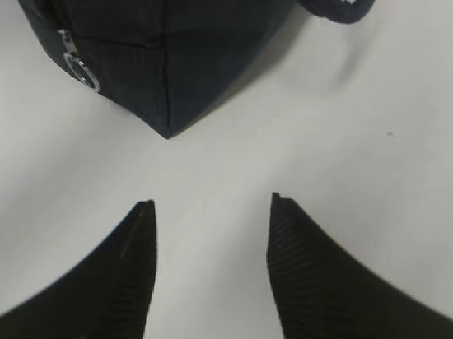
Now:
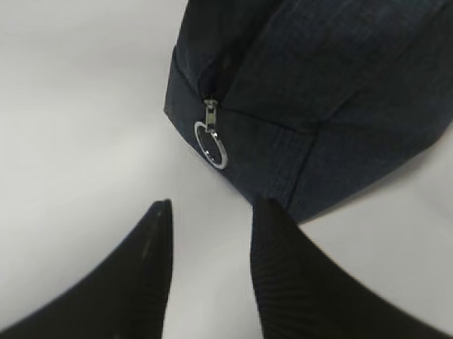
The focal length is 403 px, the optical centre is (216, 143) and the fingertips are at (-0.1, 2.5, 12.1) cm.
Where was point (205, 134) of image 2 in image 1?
[74, 63]
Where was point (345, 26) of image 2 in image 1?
out of view
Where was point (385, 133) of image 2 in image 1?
[218, 33]
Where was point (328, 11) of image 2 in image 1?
out of view
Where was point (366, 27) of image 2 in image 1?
out of view
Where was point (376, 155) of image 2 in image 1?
[224, 53]
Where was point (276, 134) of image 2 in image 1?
[131, 53]
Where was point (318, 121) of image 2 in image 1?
[156, 34]
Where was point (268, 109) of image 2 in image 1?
[112, 32]
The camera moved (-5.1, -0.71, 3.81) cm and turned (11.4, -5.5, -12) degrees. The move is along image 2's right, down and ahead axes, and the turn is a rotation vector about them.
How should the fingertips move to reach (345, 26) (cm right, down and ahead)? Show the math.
Match in image 1: out of view, so can't triangulate
Depth ≈ 14.8 cm
Right of the camera = (x − centre x) × depth / focal length = (345 − 216) × 14.8 / 403 = 4.7 cm
Down from the camera = (y − centre y) × depth / focal length = (26 − 143) × 14.8 / 403 = -4.3 cm
Offset = (right, down, depth) − fingertips = (4.7, -4.3, 14.8) − (-0.1, 2.5, 12.1) = (4.8, -6.8, 2.7) cm
Would closing now pinch that exact spot? no
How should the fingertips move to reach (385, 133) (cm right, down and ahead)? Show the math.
Match in image 1: (218, 33)
Lens distortion: small
With the camera's turn undone = (218, 33) rotated by (-11.4, 5.5, 12) degrees = (270, 121)
Disparity in x = 270 − 385 = -115 px
Pixels from centre = 270 − 216 = 54 px
Depth = (focal length × move right − pixels from centre × move ahead) / disparity = (403 × (-5.1) − 54 × 3.81) / (-115) = (-2055.3 − 205.74) / (-115) = -2261.04 / (-115) = 19.7 cm
Right of the camera = (x − centre x) × depth / focal length = (385 − 216) × 19.7 / 403 = 8.3 cm
Down from the camera = (y − centre y) × depth / focal length = (133 − 143) × 19.7 / 403 = -0.5 cm
Offset = (right, down, depth) − fingertips = (8.3, -0.5, 19.7) − (-0.1, 2.5, 12.1) = (8.4, -3.0, 7.6) cm
Would closing now pinch that exact spot? no
